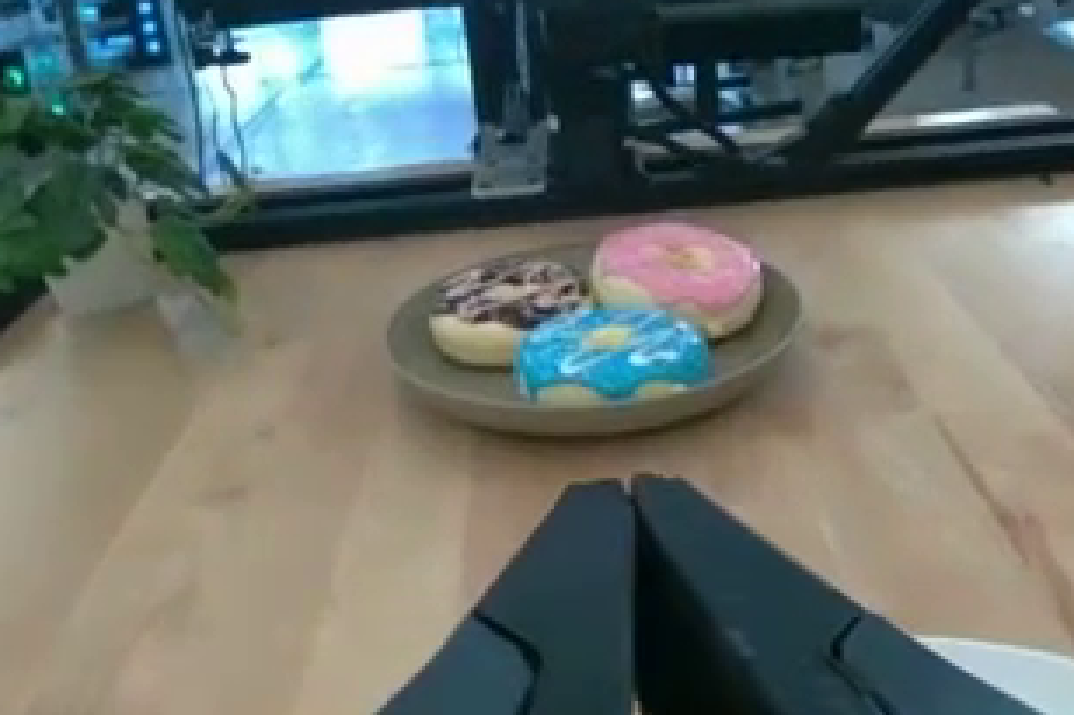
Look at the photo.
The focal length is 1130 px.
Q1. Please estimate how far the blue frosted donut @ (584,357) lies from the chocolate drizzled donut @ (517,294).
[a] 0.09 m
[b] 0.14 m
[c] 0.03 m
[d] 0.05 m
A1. [a]

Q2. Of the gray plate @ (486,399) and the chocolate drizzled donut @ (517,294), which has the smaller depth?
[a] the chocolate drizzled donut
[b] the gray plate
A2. [b]

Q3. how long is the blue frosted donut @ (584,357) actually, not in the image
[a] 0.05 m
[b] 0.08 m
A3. [b]

